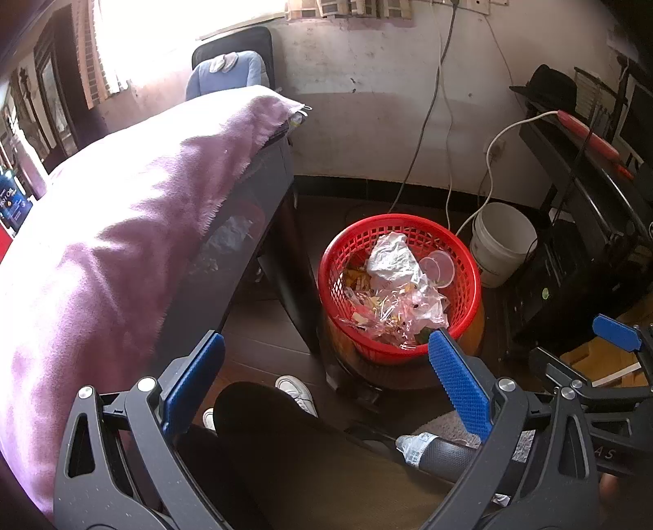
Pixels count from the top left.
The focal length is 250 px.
What's the z-distance of pixel column 421, row 422 from the camera?
1. 62.8 centimeters 2. 39.9 centimeters 3. 98.7 centimeters
Answer:
1
Out of pixel column 393, row 406 and pixel column 498, row 277, which is closer in?
1. pixel column 498, row 277 2. pixel column 393, row 406
Answer:
2
the camera and pixel column 481, row 395 more than 3 centimeters apart?
1. Yes 2. No
Answer:
1
For this image, determine the depth of pixel column 224, row 256.
1. 10.7 centimeters 2. 33.5 centimeters 3. 18.9 centimeters
Answer:
3
